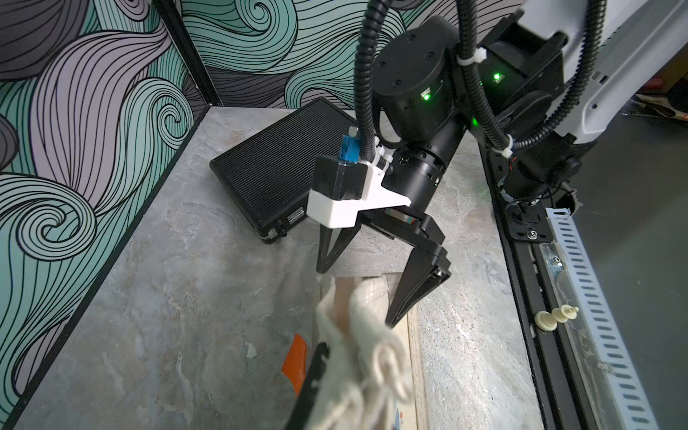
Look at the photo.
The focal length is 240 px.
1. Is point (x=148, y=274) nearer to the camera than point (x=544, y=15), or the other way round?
point (x=544, y=15)
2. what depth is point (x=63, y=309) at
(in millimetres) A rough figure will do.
about 410 mm
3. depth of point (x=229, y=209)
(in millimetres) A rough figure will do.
about 499 mm
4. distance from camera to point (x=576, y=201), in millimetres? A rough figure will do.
about 443 mm
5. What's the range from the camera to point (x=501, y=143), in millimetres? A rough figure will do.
about 215 mm
